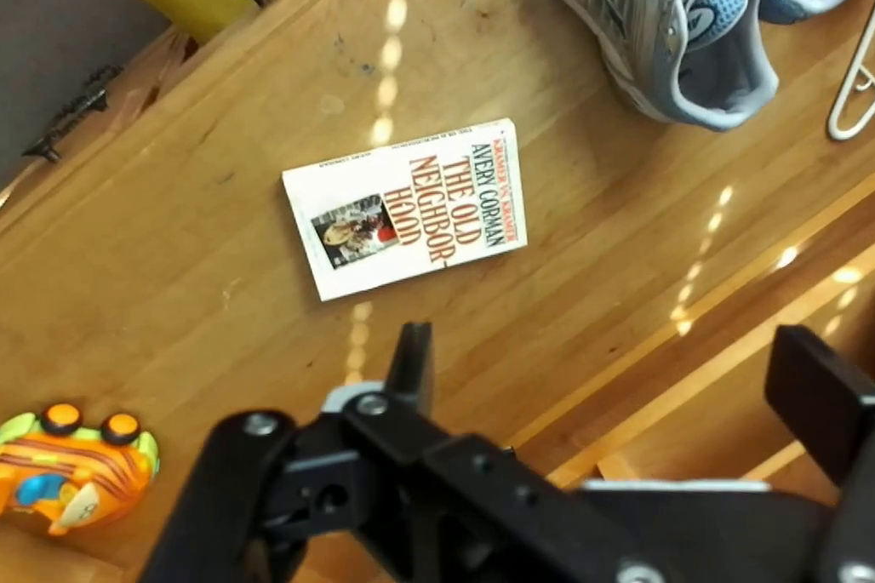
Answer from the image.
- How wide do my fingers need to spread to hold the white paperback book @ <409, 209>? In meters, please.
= 0.109
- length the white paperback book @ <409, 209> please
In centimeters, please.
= 17.8
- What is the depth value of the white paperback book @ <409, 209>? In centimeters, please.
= 49.1
